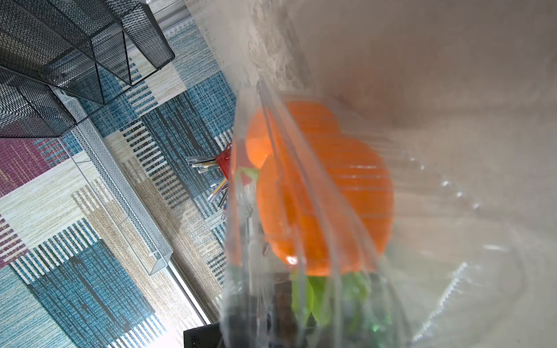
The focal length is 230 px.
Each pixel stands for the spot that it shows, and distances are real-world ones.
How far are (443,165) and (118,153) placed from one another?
69.6 cm

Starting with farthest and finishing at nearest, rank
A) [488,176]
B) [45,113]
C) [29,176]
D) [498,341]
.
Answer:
[29,176] → [45,113] → [498,341] → [488,176]

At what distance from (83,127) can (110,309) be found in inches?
18.77

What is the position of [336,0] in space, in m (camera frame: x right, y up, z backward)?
(0.029, 0.082, -0.115)

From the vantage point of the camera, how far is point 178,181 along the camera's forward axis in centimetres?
63.0

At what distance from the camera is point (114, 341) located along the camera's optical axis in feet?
2.067

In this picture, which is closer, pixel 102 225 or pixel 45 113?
pixel 45 113

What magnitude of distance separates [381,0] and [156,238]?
65.8 centimetres

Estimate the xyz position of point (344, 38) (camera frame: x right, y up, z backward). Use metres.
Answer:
(0.035, 0.069, -0.125)

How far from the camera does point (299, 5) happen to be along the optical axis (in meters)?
0.144

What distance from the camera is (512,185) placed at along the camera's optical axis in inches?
3.56

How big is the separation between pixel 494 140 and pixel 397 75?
44 mm

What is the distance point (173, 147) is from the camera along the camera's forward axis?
61.6 centimetres

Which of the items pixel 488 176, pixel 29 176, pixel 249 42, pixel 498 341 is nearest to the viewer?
pixel 488 176

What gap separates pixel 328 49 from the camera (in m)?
0.143

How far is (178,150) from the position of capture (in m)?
0.621

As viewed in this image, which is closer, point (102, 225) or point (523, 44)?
point (523, 44)

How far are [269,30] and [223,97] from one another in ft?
1.533

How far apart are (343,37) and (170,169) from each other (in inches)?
23.85

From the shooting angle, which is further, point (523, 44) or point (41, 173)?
point (41, 173)

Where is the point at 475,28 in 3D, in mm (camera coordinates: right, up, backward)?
(60, 42, -74)

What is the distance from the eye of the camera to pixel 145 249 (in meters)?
0.624

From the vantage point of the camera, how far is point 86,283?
0.594m
